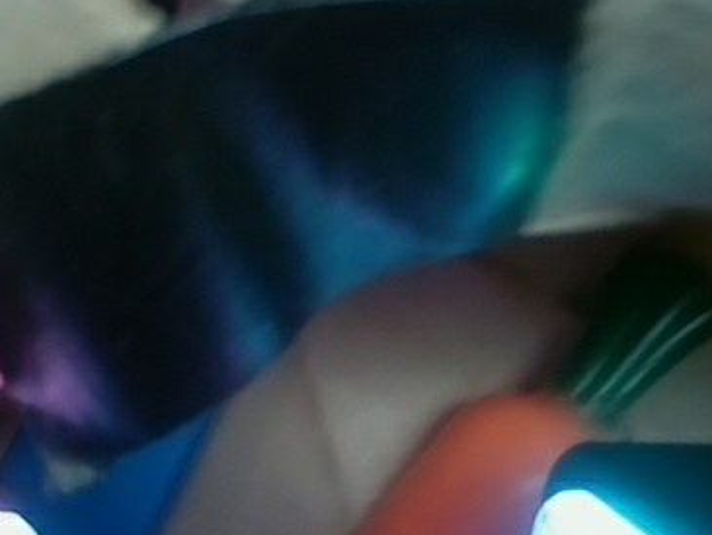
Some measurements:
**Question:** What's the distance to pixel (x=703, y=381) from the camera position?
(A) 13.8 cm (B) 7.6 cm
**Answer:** (A) 13.8 cm

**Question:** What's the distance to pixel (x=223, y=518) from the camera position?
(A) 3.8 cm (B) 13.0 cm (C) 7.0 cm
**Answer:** (B) 13.0 cm

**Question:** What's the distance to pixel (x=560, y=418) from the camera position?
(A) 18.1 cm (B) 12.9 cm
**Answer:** (B) 12.9 cm

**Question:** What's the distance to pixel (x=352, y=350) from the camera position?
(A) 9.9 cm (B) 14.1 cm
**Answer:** (B) 14.1 cm

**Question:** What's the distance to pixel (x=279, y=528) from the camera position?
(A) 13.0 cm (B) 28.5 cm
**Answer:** (A) 13.0 cm

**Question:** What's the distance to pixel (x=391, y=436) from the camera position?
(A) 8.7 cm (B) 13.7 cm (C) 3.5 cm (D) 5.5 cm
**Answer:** (B) 13.7 cm

